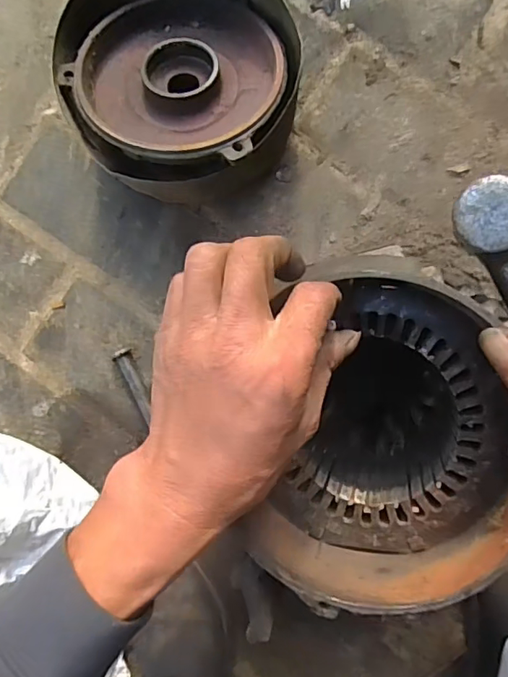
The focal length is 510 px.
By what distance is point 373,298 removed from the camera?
34.2cm

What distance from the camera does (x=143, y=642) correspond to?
55.9 centimetres

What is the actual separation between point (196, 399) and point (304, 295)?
73mm

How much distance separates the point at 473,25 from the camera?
1.758 feet

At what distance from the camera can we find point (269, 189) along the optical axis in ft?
1.82

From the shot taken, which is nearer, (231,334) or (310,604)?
(231,334)

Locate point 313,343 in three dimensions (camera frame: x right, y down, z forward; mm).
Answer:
(28, 2, 245)

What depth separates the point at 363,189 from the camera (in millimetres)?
546

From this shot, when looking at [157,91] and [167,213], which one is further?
[167,213]

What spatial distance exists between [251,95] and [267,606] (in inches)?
16.92

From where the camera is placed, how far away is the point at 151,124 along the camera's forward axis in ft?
1.55

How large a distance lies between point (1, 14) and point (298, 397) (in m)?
0.62

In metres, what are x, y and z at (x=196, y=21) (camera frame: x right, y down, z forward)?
(-0.059, -0.322, 0.512)

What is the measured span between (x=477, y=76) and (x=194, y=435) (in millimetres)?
510

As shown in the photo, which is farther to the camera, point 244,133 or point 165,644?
point 165,644

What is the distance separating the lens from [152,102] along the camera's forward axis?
0.47 metres

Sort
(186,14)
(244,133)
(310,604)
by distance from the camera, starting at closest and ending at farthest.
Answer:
(310,604) → (244,133) → (186,14)

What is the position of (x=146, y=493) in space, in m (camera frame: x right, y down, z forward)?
(-0.053, 0.076, 0.256)

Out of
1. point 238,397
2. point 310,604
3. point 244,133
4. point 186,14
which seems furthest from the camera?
point 186,14

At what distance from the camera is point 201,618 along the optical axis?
52.8 cm

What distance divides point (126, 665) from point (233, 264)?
0.52 metres

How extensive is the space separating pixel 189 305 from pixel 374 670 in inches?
20.08

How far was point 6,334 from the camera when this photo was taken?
59.7 cm
